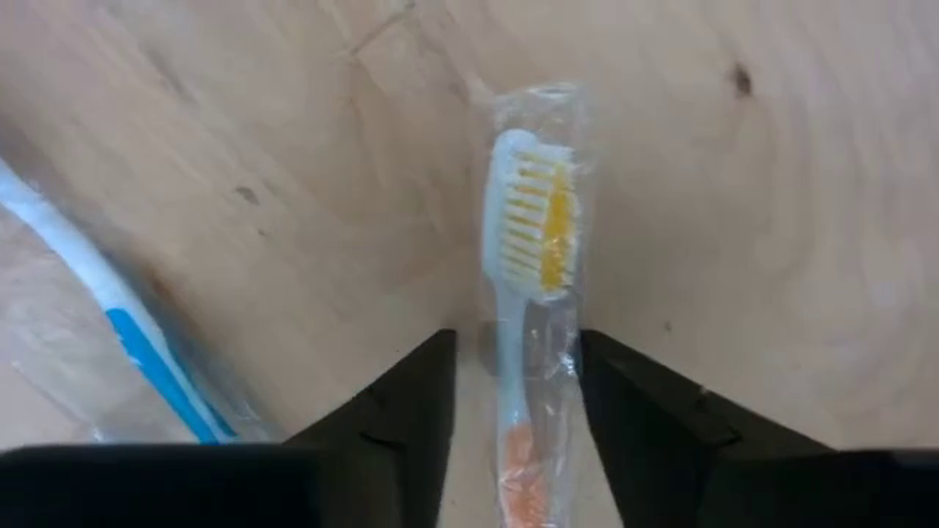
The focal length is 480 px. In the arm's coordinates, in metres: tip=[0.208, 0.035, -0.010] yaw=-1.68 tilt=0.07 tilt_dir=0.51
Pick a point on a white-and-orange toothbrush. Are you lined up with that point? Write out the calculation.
White-and-orange toothbrush: at (531, 251)
Where the gripper would land: (517, 346)
Gap right in the picture: about 0.001 m
Gap up in the picture: about 0.026 m
Picture right, in the arm's axes = (cos(yaw), sin(yaw)) = (cos(-1.68), sin(-1.68)) = (-0.109, -0.994)
Picture up, in the arm's axes = (-sin(yaw), cos(yaw)) = (0.994, -0.109)
Move = gap right * picture right + gap up * picture up = 0.001 * (-0.109, -0.994) + 0.026 * (0.994, -0.109) = (0.026, -0.004) m
Target = tip + move = (0.208, 0.035) + (0.026, -0.004) = (0.234, 0.031) m
Distance to move = sqrt(0.026^2 + (-0.004)^2) = 0.026 m
Lined up (within 0.02 m)? 0.026 >= 0.02, so no
